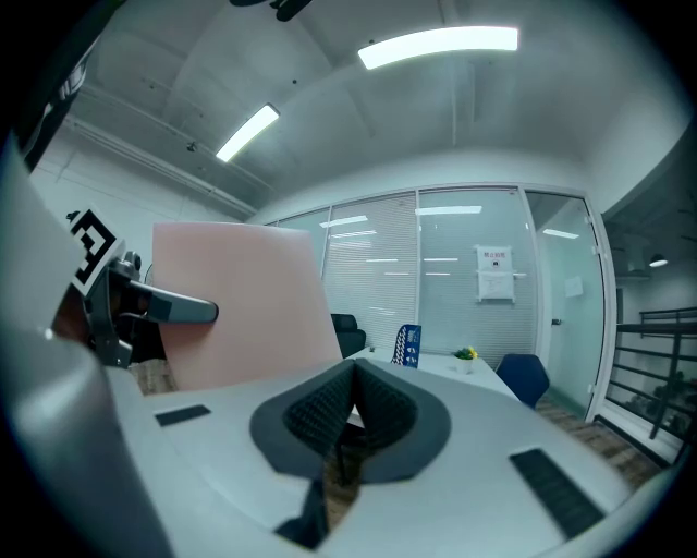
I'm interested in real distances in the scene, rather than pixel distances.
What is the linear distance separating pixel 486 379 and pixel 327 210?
91.49 inches

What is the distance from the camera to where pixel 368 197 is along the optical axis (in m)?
1.824

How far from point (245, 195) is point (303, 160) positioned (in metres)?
1.650

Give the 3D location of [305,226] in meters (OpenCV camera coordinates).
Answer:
(-0.702, -0.738, 2.223)

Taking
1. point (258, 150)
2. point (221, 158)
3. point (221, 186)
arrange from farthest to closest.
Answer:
point (221, 186) > point (258, 150) > point (221, 158)

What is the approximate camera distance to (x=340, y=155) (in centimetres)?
223.3

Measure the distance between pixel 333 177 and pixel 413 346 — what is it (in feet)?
7.794

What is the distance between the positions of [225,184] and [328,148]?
2.340 m

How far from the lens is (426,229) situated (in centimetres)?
149.5

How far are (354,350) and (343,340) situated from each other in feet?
0.434

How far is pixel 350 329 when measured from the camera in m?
1.511

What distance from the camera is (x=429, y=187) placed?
1.524m

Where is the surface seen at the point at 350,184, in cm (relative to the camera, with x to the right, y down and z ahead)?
(-6.3, -123.9, 200.8)

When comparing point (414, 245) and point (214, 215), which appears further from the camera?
point (214, 215)

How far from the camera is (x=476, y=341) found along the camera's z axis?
1.139m

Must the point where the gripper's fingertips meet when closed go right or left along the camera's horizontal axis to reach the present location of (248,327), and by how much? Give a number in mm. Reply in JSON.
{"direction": "left", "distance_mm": 129}

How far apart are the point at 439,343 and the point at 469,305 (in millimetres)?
417

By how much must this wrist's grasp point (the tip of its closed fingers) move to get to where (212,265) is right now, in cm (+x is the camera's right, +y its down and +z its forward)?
(-17.2, -6.9, 6.3)

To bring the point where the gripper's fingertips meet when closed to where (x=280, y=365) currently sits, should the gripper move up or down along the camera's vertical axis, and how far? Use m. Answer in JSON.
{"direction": "down", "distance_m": 0.059}

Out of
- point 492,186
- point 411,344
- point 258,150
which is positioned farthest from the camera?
point 258,150

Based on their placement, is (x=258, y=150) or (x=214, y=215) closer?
(x=258, y=150)

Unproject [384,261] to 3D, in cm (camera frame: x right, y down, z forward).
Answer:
(30.1, -16.9, 161.6)

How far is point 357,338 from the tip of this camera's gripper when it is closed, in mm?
1442

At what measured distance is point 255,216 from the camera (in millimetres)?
2964

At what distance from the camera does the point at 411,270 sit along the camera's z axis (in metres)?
1.484

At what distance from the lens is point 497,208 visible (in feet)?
3.987

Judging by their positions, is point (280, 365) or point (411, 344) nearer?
point (280, 365)
